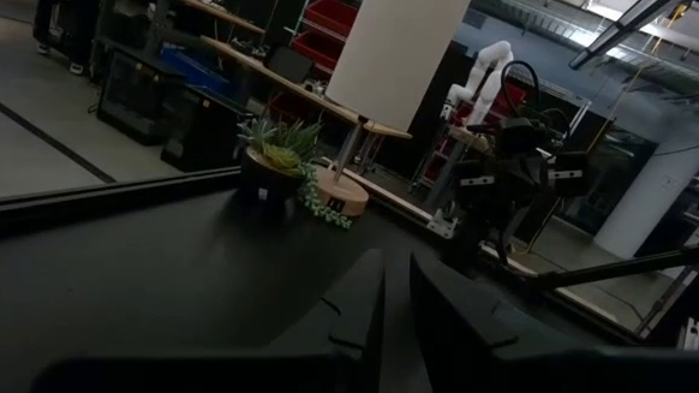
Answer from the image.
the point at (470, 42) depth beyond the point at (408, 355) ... 14.3 feet.
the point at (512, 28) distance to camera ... 15.2 feet.
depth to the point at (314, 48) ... 10.9 feet.
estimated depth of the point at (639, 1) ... 10.7 feet.
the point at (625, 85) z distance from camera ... 14.2 feet.
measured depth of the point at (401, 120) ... 2.2 feet.
